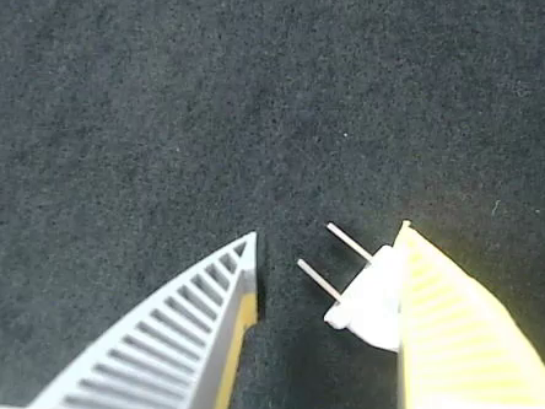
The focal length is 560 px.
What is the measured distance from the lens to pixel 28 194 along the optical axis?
15.3cm

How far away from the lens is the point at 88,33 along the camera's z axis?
0.16 metres

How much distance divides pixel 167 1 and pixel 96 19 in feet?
0.07

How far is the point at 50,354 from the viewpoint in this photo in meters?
0.15

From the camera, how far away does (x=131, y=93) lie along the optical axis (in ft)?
0.52

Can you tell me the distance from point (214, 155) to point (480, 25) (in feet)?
0.28

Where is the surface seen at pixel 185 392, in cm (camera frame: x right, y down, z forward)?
(-1.3, 2.8, 8.6)

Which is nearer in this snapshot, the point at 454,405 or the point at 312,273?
the point at 454,405

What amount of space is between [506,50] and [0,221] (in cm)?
14.8

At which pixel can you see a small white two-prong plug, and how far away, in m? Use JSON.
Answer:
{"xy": [368, 300], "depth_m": 0.139}

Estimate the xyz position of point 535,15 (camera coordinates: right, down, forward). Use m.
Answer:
(0.077, -0.055, 0.158)

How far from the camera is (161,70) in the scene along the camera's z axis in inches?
6.24

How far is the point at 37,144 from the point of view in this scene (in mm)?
156

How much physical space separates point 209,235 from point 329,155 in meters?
0.04

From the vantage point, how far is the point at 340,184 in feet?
0.49

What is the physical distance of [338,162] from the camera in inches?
5.99

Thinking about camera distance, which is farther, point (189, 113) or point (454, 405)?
point (189, 113)

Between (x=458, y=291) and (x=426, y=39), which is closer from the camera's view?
(x=458, y=291)
